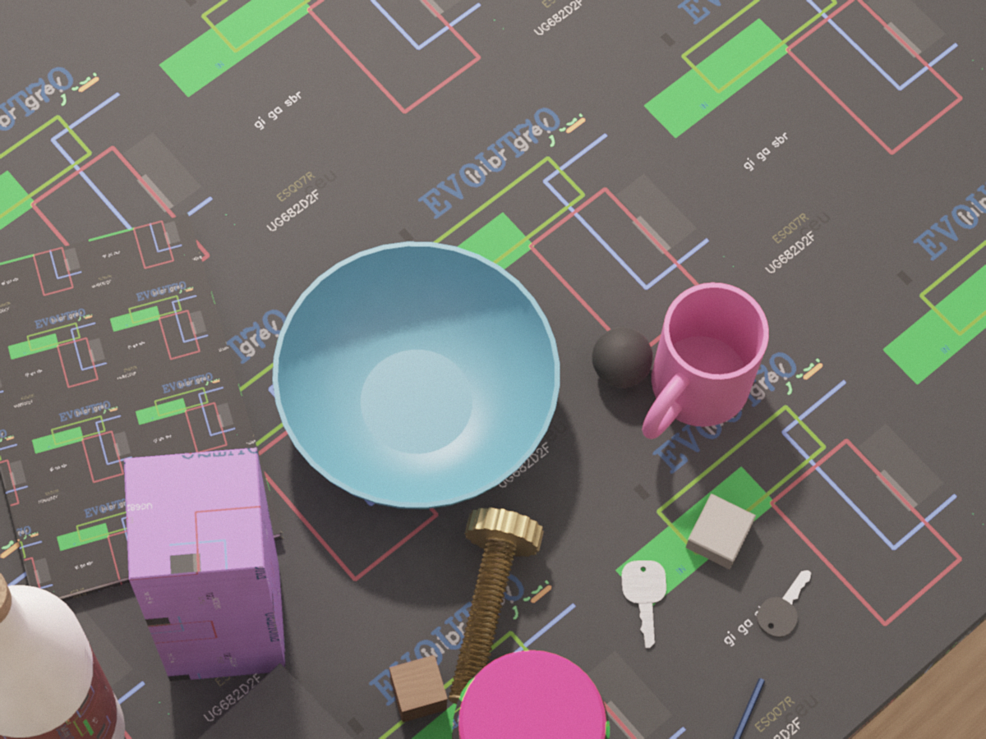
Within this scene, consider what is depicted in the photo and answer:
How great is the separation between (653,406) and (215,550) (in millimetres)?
330

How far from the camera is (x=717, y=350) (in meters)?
1.52

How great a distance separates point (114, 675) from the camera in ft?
4.69

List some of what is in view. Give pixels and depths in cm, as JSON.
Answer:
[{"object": "bolt", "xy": [499, 551], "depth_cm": 143.4}, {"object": "block", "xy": [418, 688], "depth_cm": 140.3}]

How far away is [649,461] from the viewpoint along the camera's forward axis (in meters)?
1.49

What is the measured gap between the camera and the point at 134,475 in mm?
1248

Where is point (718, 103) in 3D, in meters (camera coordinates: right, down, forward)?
(0.157, -0.185, 1.595)

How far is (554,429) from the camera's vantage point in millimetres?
1500

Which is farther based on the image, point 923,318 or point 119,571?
point 923,318

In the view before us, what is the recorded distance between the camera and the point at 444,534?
4.825ft

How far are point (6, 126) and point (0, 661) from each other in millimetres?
501

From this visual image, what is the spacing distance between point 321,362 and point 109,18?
1.012ft

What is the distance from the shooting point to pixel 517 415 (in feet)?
4.87

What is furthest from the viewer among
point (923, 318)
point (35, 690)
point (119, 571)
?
point (923, 318)

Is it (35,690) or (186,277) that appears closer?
(35,690)

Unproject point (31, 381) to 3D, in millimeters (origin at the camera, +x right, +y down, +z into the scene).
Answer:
(-299, 8, 1489)

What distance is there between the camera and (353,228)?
5.086ft

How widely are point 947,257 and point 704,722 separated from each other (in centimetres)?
36.7
